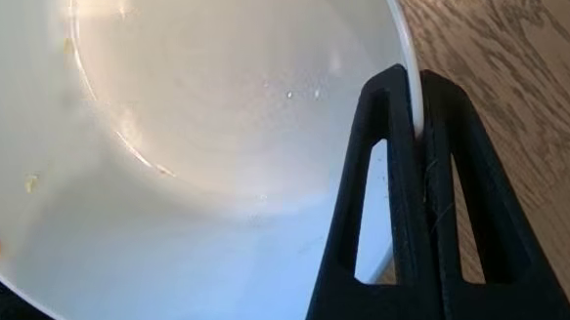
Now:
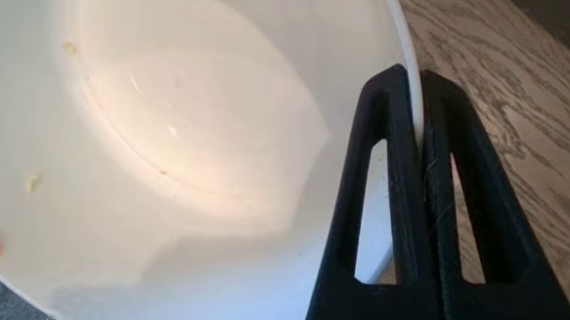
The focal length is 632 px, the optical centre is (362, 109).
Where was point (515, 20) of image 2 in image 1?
out of view
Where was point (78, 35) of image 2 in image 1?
moved
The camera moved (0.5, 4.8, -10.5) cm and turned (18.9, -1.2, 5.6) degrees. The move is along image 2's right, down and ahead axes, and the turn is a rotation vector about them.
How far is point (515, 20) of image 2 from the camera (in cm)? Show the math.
Same point in image 1: out of view, so can't triangulate
Estimated depth ≈ 72.2 cm
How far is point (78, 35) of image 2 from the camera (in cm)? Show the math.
Same point in image 1: it moved, so can't triangulate
Estimated depth ≈ 17.8 cm
